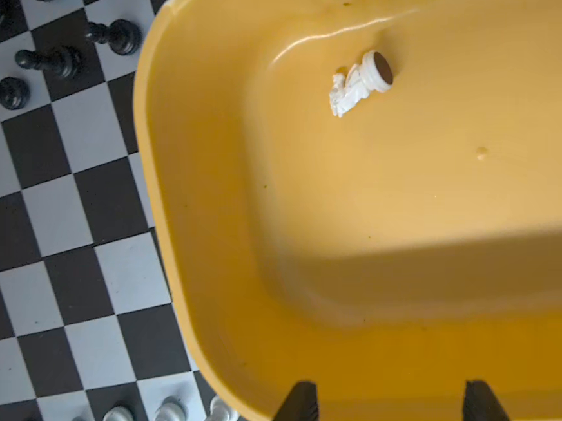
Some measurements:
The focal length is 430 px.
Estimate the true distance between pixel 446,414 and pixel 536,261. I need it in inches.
Approx. 3 in.
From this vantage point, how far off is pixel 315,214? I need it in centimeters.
Approx. 22 cm.
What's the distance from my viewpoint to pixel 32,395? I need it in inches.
Approx. 12 in.
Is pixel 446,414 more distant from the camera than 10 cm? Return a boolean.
True
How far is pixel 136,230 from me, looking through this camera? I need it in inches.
Approx. 10 in.
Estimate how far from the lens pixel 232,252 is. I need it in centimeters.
Approx. 21 cm.
